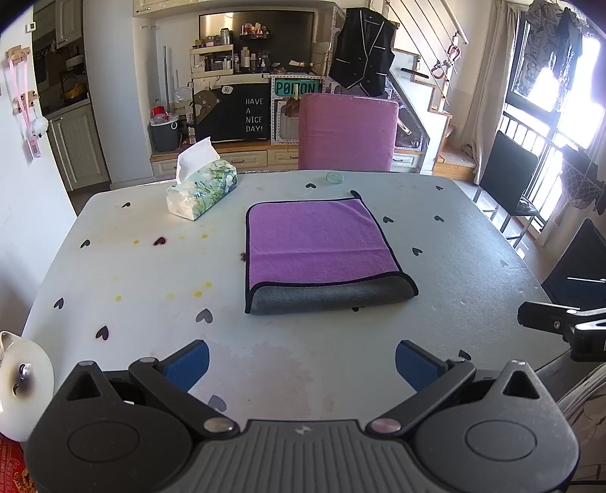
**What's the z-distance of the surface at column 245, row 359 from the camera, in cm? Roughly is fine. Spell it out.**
Forty centimetres.

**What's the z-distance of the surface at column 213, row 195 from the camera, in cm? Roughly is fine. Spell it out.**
Sixty-two centimetres.

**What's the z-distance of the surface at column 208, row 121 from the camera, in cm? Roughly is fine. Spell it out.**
One hundred ninety-five centimetres.

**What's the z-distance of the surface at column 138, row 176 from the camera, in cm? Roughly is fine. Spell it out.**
Two hundred six centimetres.

